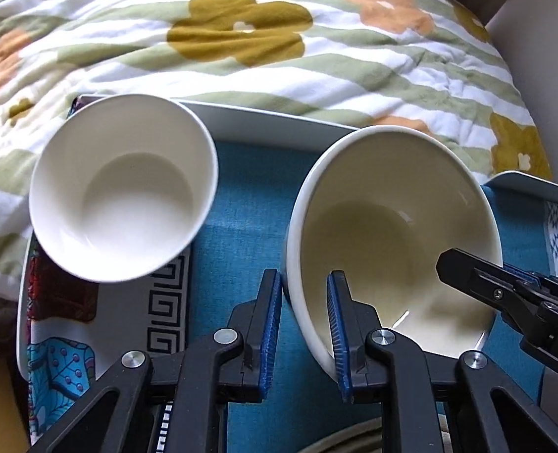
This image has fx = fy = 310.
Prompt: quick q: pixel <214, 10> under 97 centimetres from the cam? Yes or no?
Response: yes

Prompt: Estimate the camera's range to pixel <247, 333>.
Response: 8.4 centimetres

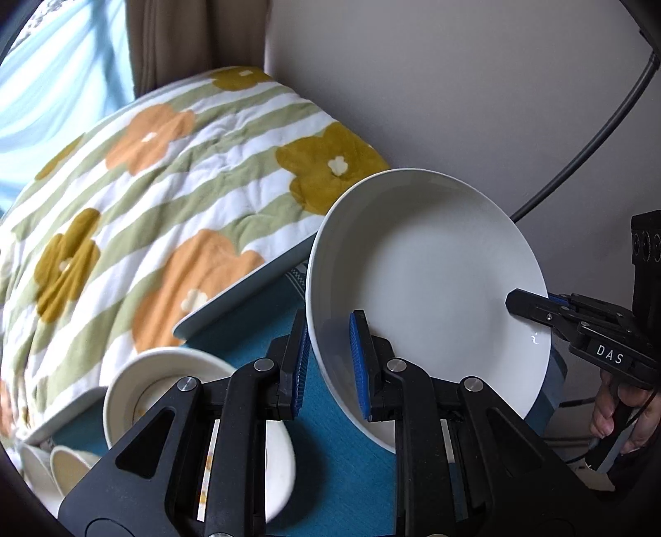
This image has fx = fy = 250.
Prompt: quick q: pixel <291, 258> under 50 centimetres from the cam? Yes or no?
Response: yes

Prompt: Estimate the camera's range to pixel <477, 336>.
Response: 14.3 centimetres

